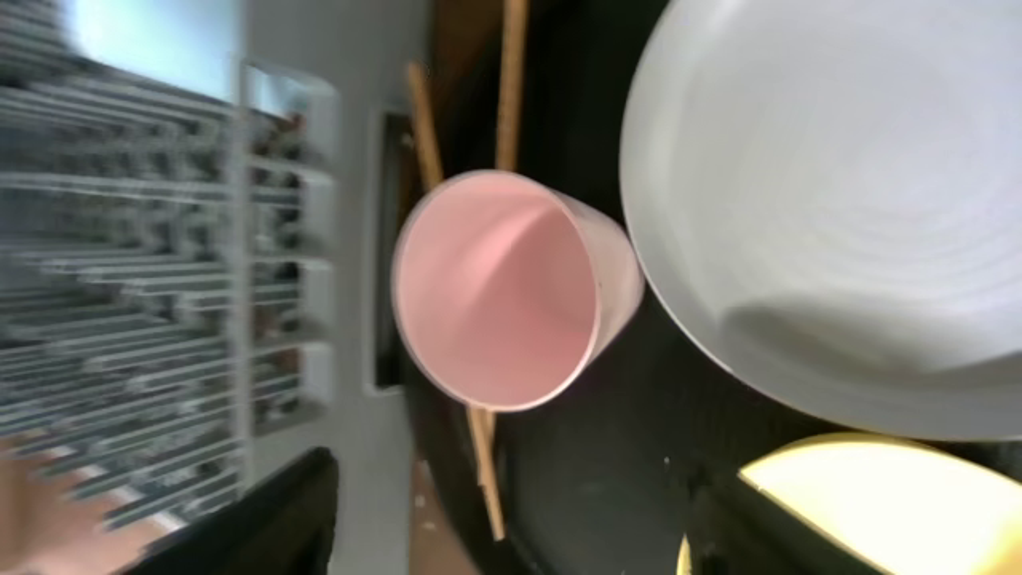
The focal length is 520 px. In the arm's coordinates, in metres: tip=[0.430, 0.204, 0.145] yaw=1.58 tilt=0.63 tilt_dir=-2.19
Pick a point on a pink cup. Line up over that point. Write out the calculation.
Pink cup: pixel (519, 277)
Where the gripper would land: (684, 348)
Gap right in the image ≈ -0.063 m
Gap up in the image ≈ 0.030 m
Image right, in the arm's axes = (cos(yaw), sin(yaw)) = (cos(1.58), sin(1.58)) = (-0.009, 1.000)
Image up, in the arm's axes = (-sin(yaw), cos(yaw)) = (-1.000, -0.009)
Move = gap right * image right + gap up * image up = -0.063 * (-0.009, 1.000) + 0.030 * (-1.000, -0.009) = (-0.029, -0.063) m
New position = tip + move = (0.430, 0.204) + (-0.029, -0.063) = (0.401, 0.141) m
Distance to move = sqrt((-0.029)^2 + (-0.063)^2) = 0.069 m
Lined up to begin with (within 0.02 m)? 0.069 >= 0.02, so no
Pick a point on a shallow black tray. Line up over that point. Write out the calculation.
Shallow black tray: pixel (655, 424)
Where the gripper would land: (684, 348)
Gap right in the image ≈ -0.012 m
Gap up in the image ≈ -0.035 m
Image right, in the arm's axes = (cos(yaw), sin(yaw)) = (cos(1.58), sin(1.58)) = (-0.009, 1.000)
Image up, in the arm's axes = (-sin(yaw), cos(yaw)) = (-1.000, -0.009)
Move = gap right * image right + gap up * image up = -0.012 * (-0.009, 1.000) + (-0.035) * (-1.000, -0.009) = (0.035, -0.012) m
New position = tip + move = (0.430, 0.204) + (0.035, -0.012) = (0.465, 0.192) m
Distance to move = sqrt(0.035^2 + (-0.012)^2) = 0.037 m
Lined up to begin with (within 0.02 m)? 0.037 >= 0.02, so no
